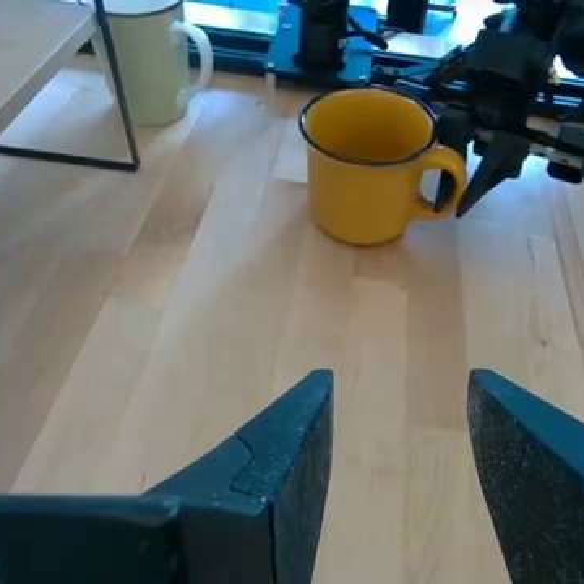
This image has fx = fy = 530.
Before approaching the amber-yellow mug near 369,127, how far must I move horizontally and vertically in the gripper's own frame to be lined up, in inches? Right 0.2 inches, up 1.5 inches.
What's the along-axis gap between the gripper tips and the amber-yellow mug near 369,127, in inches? 15.9 inches.
